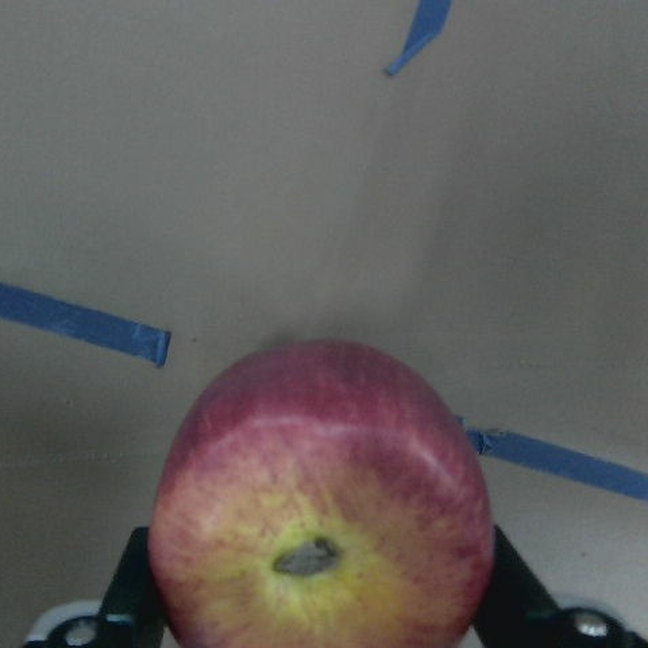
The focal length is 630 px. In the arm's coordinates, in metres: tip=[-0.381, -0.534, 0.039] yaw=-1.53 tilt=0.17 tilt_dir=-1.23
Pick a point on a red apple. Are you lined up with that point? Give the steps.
Red apple: pixel (321, 516)
Going straight down, the gripper lands at: (312, 551)
Gap right in the image ~ -0.006 m
Gap up in the image ~ 0.023 m
Image right, in the arm's axes = (cos(yaw), sin(yaw)) = (cos(-1.53), sin(-1.53)) = (0.041, -0.999)
Image up, in the arm's axes = (-sin(yaw), cos(yaw)) = (0.999, 0.041)
Move = gap right * image right + gap up * image up = -0.006 * (0.041, -0.999) + 0.023 * (0.999, 0.041) = (0.023, 0.007) m
New position = tip + move = (-0.381, -0.534) + (0.023, 0.007) = (-0.358, -0.527) m
Length of the move = sqrt(0.023**2 + 0.007**2) = 0.024 m
Lined up (within 0.02 m)? 0.024 >= 0.02, so no
